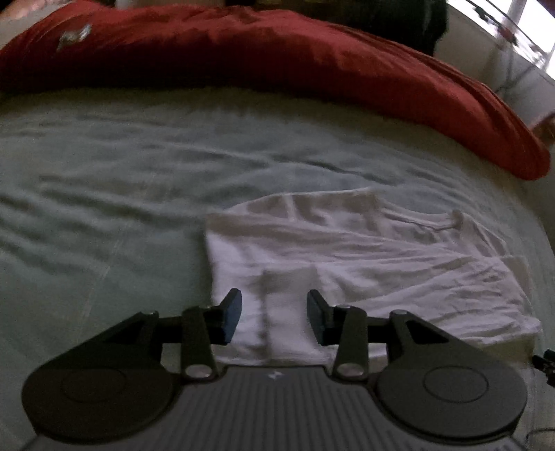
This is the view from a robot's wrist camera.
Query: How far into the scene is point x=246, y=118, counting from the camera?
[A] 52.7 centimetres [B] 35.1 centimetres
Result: B
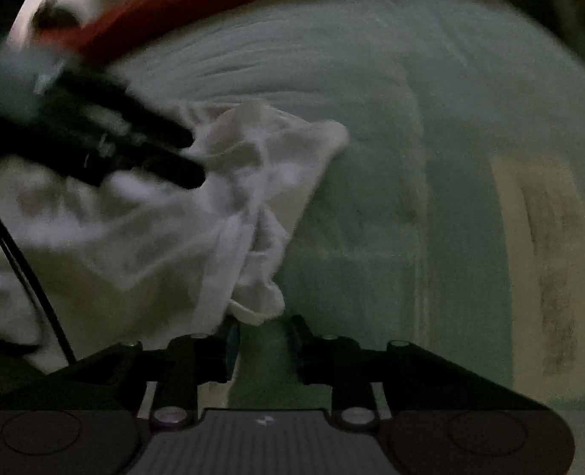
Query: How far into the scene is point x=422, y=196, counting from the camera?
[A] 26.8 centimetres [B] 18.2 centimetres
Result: B
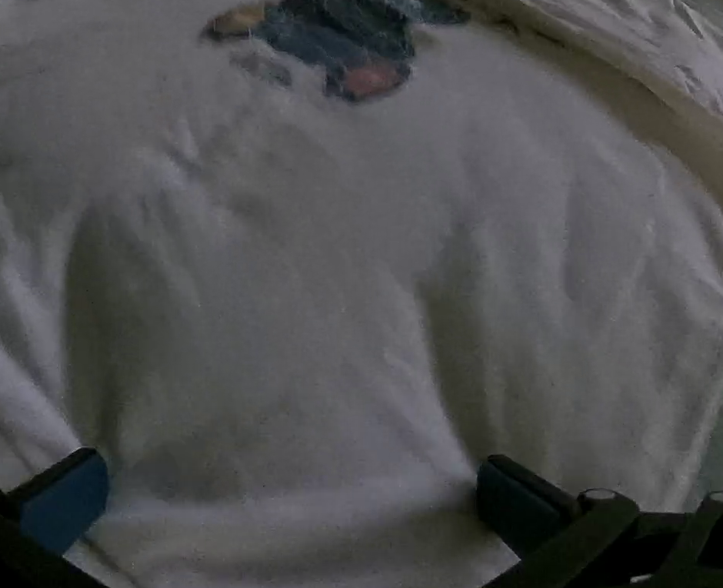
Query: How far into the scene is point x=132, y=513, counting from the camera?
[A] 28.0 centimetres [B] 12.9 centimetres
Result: B
